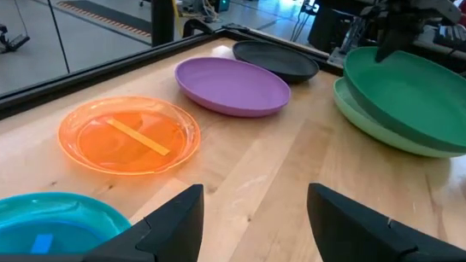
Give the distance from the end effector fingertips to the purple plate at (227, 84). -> Approx. 40 centimeters
